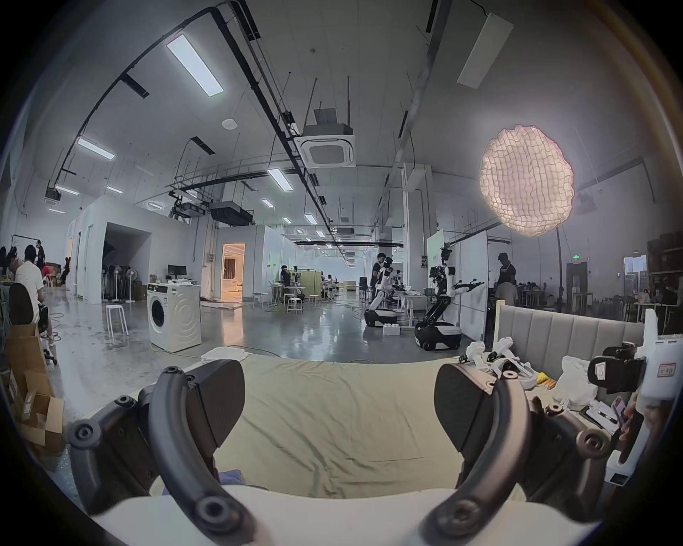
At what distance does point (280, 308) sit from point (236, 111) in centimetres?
583.7

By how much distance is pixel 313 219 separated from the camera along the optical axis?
7.577 meters

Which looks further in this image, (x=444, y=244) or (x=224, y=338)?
(x=444, y=244)

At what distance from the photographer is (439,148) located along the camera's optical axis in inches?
195.44

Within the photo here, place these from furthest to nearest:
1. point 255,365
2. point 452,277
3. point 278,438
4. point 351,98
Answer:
point 351,98, point 452,277, point 255,365, point 278,438

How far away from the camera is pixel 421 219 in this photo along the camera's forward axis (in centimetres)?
617.2

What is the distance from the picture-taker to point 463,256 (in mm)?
3281

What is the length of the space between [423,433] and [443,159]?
7.341 meters

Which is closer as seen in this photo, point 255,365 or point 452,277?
point 255,365

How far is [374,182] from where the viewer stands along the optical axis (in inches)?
292.10

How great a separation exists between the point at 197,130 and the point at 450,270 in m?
7.100

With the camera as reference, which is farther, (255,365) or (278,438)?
(255,365)

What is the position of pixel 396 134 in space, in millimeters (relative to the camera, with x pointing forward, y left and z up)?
(4679, -1537, 3946)

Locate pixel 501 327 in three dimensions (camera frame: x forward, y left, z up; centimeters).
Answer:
(109.5, -112.1, -37.5)

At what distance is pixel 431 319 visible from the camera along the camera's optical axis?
2794mm

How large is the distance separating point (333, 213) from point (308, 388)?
8059mm

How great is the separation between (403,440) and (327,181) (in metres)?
8.281

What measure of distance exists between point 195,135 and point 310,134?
4.442 meters

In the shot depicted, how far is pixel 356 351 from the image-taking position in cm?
273.8

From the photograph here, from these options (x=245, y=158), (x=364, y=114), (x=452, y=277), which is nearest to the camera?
(x=452, y=277)

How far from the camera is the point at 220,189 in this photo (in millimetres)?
6476

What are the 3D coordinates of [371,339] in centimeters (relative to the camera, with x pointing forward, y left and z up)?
(337.5, -52.2, -114.3)

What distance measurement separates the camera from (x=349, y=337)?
3.455m
